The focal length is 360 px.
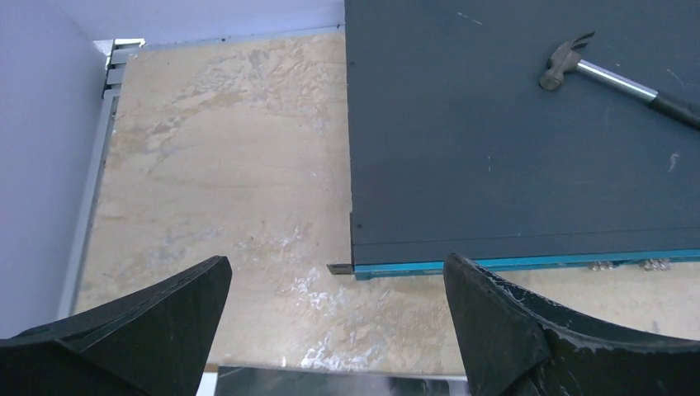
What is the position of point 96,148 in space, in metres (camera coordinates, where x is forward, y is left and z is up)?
(0.378, 0.279, 0.057)

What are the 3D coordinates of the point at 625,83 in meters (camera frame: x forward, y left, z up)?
(0.292, -0.225, 0.098)

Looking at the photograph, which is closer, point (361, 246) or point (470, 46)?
point (361, 246)

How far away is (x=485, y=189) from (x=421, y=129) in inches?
2.82

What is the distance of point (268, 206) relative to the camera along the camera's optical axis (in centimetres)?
32.5

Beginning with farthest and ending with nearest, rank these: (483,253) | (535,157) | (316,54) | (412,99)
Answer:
(316,54), (412,99), (535,157), (483,253)

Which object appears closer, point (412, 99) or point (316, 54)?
point (412, 99)

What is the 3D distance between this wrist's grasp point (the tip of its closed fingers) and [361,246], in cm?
11.7

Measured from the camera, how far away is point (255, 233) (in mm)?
316

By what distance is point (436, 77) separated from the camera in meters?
0.32

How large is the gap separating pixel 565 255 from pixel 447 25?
230mm

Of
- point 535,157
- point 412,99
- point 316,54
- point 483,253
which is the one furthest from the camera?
point 316,54

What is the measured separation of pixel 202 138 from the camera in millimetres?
354

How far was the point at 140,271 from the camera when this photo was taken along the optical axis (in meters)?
0.31

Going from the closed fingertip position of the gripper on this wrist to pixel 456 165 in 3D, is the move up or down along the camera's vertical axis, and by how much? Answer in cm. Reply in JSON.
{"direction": "up", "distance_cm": 5.4}

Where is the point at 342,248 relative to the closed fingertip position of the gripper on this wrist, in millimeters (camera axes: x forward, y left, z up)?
(160, 4, -16)

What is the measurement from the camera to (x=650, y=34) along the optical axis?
31.7 centimetres

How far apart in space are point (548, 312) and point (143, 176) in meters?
0.36

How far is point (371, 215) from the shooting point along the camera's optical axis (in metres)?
0.27

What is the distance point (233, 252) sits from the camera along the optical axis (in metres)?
0.31

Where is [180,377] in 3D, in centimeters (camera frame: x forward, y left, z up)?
(10.4, 5.2, -5.2)

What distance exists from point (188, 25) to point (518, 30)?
0.36 metres

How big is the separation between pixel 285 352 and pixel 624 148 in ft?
1.03

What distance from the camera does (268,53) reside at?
38.9cm

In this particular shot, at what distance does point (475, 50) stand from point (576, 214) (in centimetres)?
16.8

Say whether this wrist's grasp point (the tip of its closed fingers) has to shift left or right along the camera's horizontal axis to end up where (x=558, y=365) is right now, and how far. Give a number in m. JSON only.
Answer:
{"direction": "right", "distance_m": 0.047}

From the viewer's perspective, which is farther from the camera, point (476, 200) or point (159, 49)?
point (159, 49)
